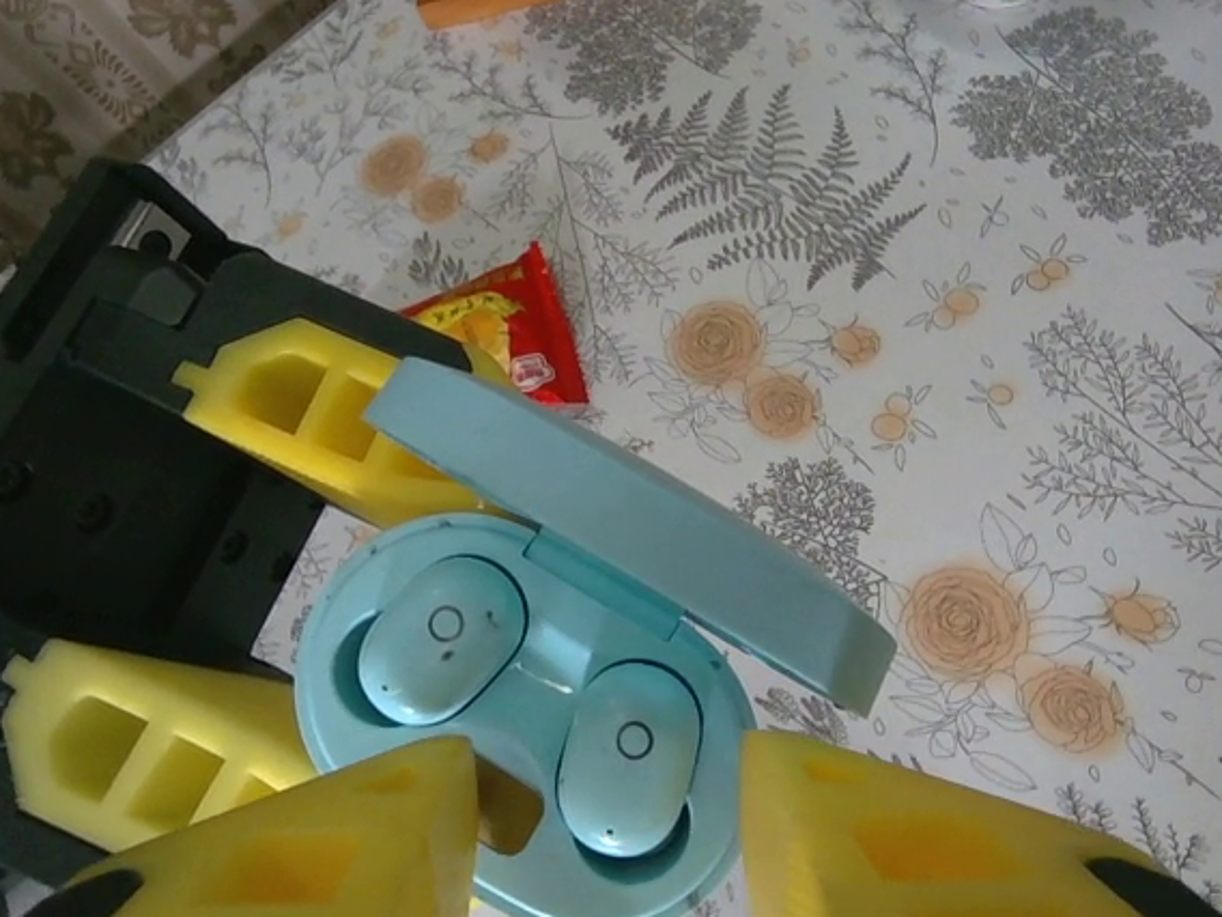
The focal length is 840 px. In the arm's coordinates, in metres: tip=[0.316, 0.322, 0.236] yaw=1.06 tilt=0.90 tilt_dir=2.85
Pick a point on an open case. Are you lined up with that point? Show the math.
Open case: at (612, 517)
Where the gripper would land, going straight down: (608, 773)
Gap right in the image ~ 0.009 m
Gap up in the image ~ 0.018 m
Image right, in the arm's axes = (cos(yaw), sin(yaw)) = (cos(1.06), sin(1.06)) = (0.489, 0.872)
Image up, in the arm's axes = (-sin(yaw), cos(yaw)) = (-0.872, 0.489)
Move = gap right * image right + gap up * image up = 0.009 * (0.489, 0.872) + 0.018 * (-0.872, 0.489) = (-0.011, 0.017) m
Goal = tip + move = (0.316, 0.322) + (-0.011, 0.017) = (0.305, 0.339) m
Distance to move = sqrt((-0.011)**2 + 0.017**2) = 0.02025 m
Lined up (within 0.02 m)? 0.02025 >= 0.02, so no
